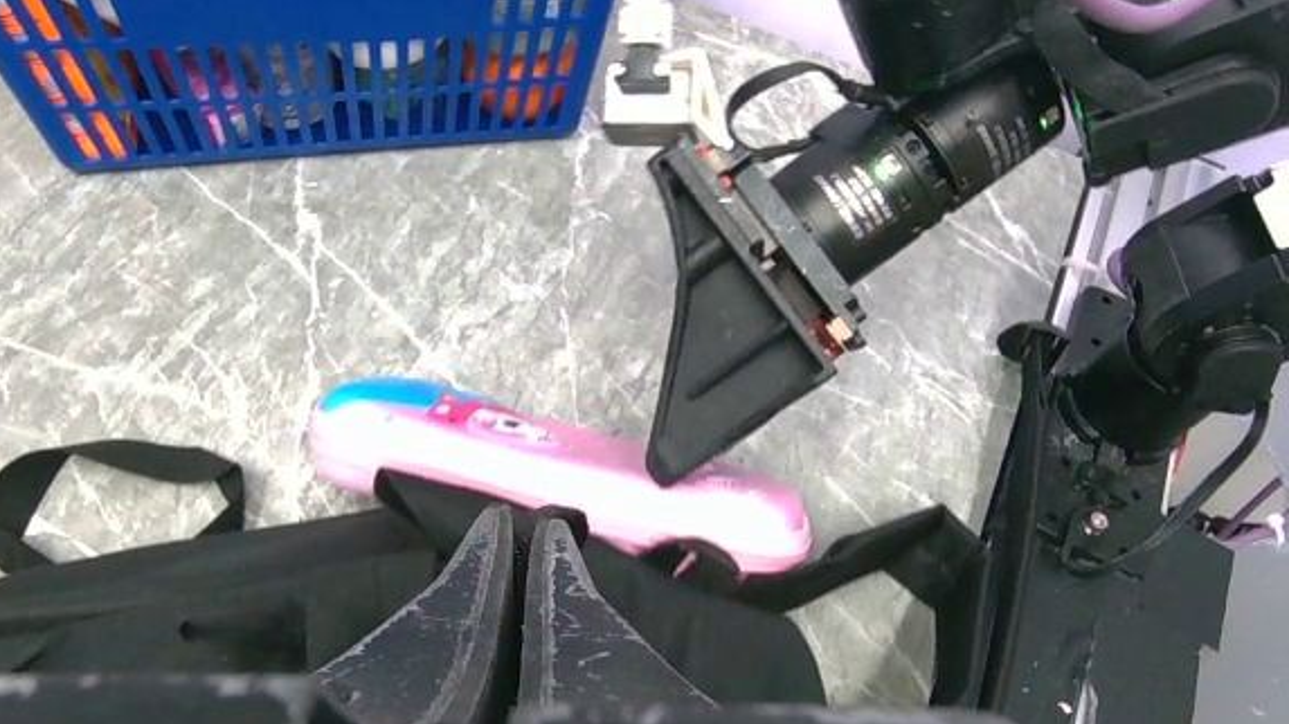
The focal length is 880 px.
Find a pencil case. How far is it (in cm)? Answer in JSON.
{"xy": [547, 473], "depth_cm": 36.1}
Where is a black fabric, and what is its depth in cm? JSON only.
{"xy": [120, 585], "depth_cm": 39.6}
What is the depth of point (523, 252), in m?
0.545
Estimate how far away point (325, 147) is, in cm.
56.3
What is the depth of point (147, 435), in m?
0.453
